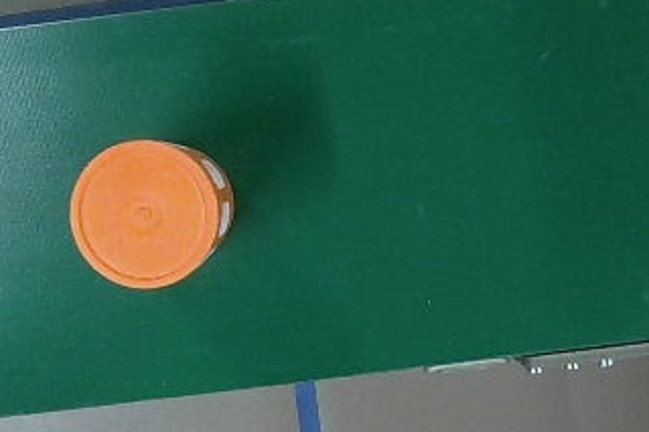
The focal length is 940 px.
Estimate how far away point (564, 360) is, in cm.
37.5
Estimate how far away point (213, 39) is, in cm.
35.9
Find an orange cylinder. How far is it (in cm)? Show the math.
Location: (153, 199)
Opposite edges: (95, 157), (201, 263)
Size in pixels = √((201 − 95)² + (263 − 157)²) = 150 px
Real size ≈ 4.7 cm
Depth = focal length × real size ÷ size in pixels = 940 × 4.7 ÷ 150 = 29.5 cm
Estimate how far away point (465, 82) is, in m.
0.36
